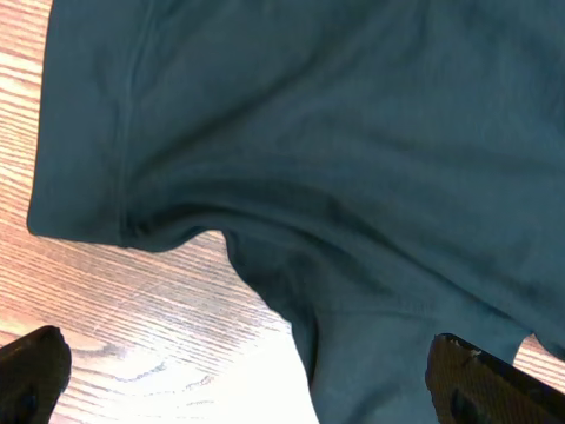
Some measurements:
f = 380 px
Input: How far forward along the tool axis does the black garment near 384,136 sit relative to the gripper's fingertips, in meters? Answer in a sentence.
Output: The remaining forward travel before the fingers are even with the black garment near 384,136 is 0.156 m.
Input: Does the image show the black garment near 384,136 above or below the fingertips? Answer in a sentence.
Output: The black garment near 384,136 appears above the fingertips in the image.
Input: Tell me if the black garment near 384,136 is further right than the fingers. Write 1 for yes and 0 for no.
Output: 1
